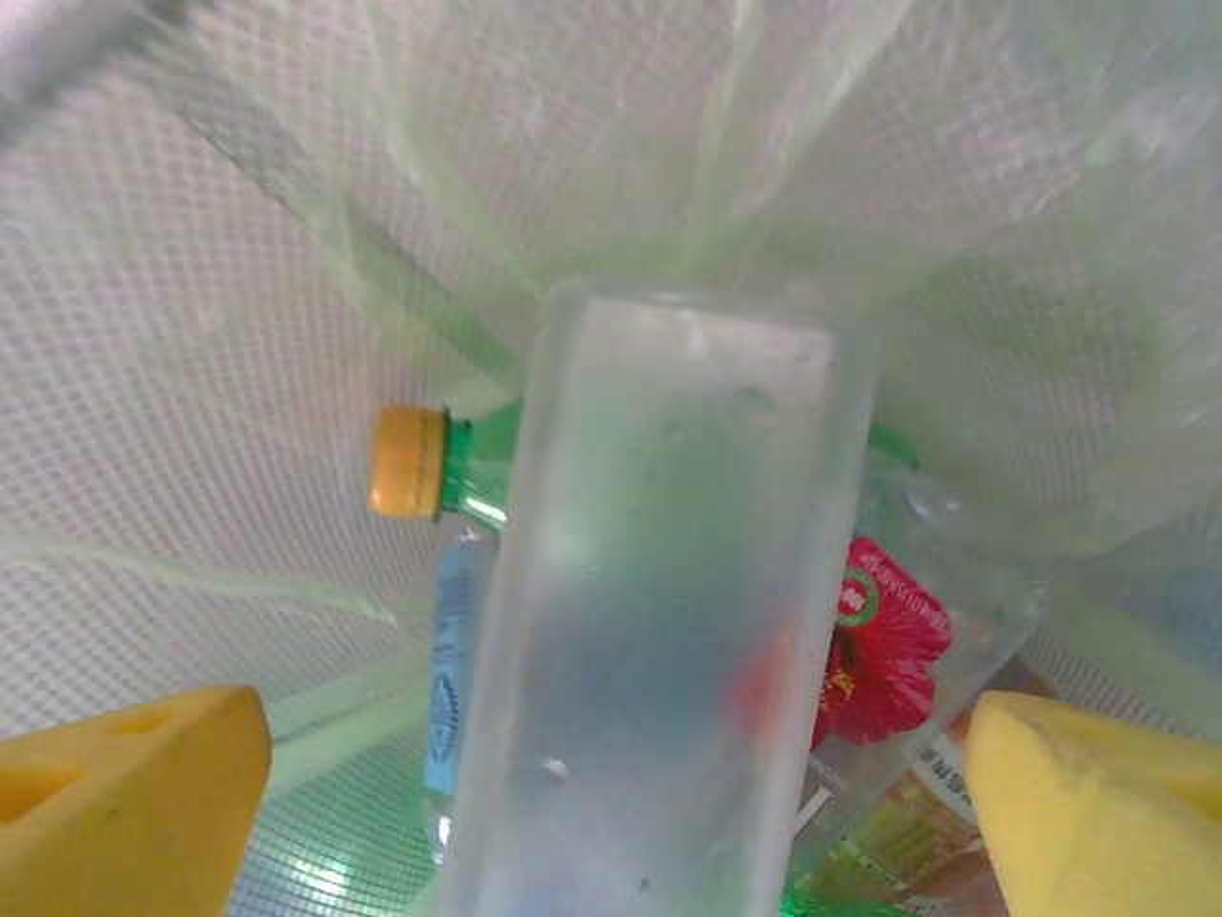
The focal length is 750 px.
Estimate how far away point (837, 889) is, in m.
0.20
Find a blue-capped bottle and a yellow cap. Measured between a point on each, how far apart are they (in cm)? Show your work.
Blue-capped bottle: at (464, 568), depth ≈ 24.1 cm
Yellow cap: at (409, 440), depth ≈ 19.9 cm
Offset across the image ≈ 4.1 cm
Depth offset = 24.1 − 19.9 = 4.2 cm
Straight-line distance = √(offset across the image² + depth offset²) = √(4.1² + 4.2²) = 5.9 cm
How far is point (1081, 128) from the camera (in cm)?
9.0
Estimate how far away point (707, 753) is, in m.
0.10
